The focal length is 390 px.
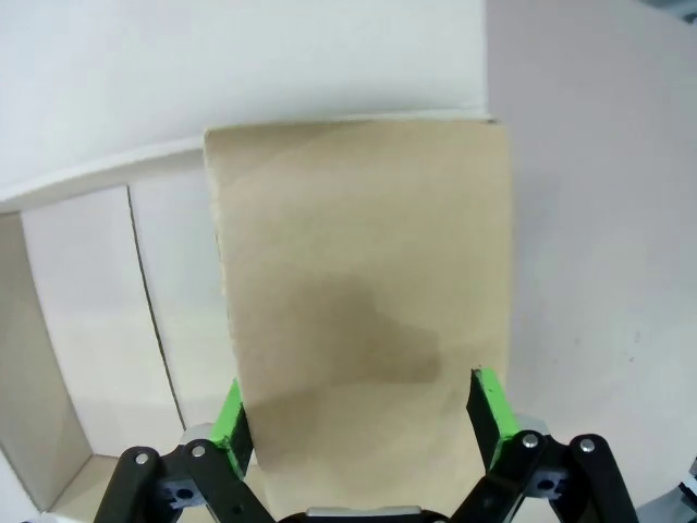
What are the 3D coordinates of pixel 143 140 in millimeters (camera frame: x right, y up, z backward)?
(-89, 56, -147)

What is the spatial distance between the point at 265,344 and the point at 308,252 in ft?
0.114

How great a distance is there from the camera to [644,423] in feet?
1.052

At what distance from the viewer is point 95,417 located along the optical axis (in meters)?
0.296

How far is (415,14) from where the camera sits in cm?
13.0

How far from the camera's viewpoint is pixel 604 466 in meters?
0.077

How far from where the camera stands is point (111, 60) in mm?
131

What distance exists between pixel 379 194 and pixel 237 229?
0.049m

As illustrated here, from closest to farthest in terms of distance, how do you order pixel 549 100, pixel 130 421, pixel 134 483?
pixel 134 483
pixel 549 100
pixel 130 421

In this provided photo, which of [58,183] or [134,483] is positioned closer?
[134,483]

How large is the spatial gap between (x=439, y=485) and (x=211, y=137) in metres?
0.173

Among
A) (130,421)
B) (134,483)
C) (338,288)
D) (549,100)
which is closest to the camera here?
(134,483)

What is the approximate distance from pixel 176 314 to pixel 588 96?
0.354 metres

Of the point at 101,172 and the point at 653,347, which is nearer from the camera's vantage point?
the point at 101,172

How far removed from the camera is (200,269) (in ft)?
0.871

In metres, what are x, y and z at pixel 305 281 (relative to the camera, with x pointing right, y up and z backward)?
(-0.015, -0.004, -0.132)

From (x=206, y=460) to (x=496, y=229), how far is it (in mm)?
134

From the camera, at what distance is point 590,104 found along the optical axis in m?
0.243

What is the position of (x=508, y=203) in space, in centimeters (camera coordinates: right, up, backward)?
(6.6, 2.8, -15.3)

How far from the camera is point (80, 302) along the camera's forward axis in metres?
0.269

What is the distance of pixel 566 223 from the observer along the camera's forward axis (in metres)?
0.266

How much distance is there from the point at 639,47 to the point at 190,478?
403 millimetres
